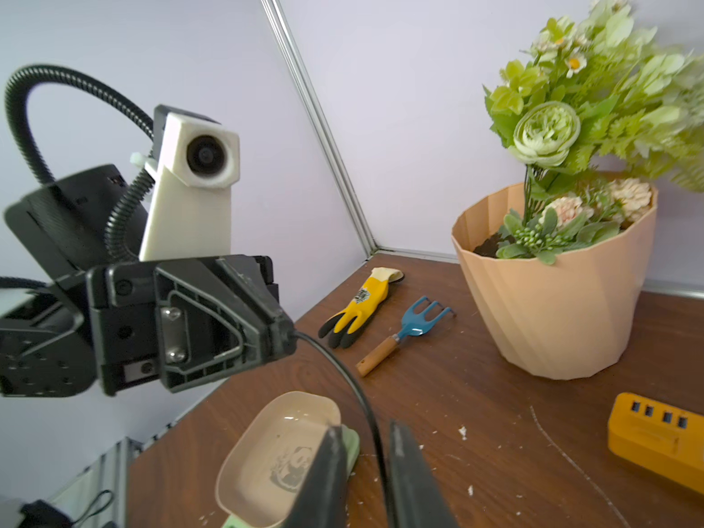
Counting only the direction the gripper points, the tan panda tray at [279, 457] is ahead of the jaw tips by 19.4 cm.
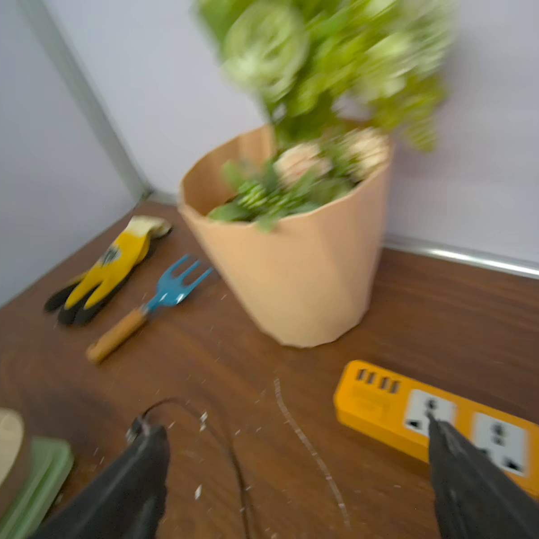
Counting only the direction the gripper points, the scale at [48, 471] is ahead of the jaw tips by 11.8 cm.
